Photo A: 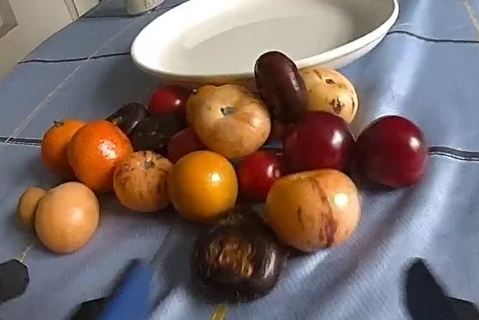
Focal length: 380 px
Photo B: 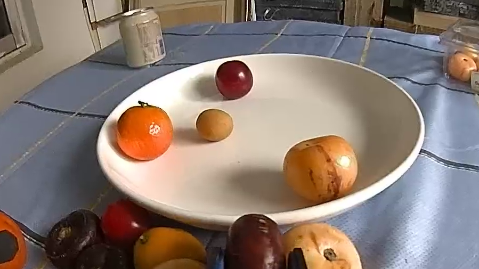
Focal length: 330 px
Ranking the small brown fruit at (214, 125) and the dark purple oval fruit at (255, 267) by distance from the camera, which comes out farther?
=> The small brown fruit.
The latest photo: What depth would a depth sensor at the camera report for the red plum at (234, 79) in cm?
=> 31.2 cm.
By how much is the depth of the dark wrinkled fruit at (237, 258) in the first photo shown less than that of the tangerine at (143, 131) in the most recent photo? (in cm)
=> 6.8 cm.
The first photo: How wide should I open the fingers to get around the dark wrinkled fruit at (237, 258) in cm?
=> 3.7 cm.
